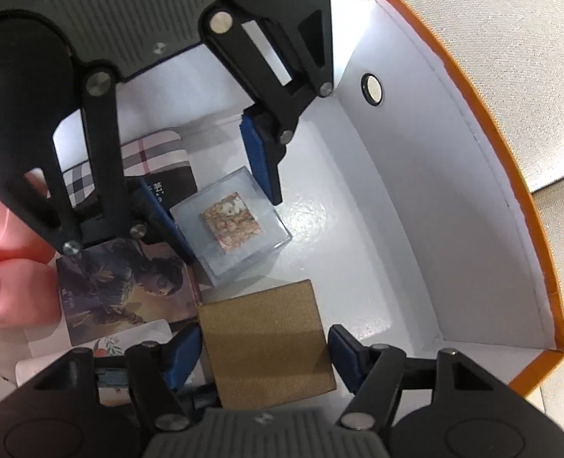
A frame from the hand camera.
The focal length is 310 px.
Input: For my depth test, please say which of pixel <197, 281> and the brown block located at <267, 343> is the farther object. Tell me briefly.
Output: Pixel <197, 281> is the farther one.
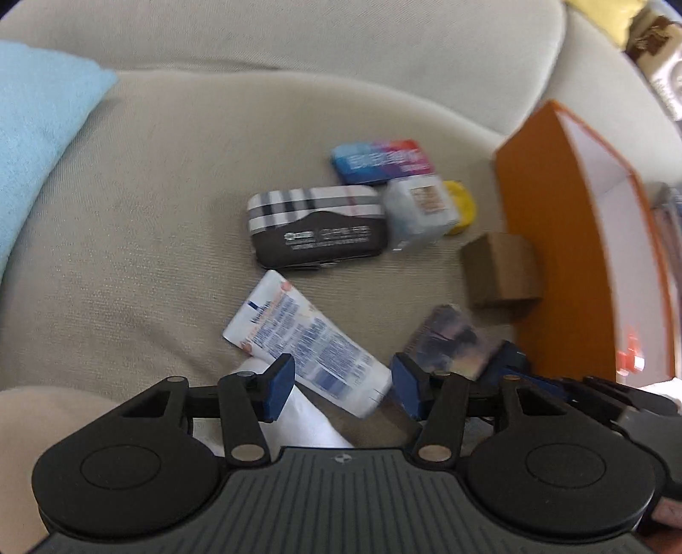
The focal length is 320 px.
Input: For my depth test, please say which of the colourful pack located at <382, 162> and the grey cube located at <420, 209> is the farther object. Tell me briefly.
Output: The colourful pack is the farther one.
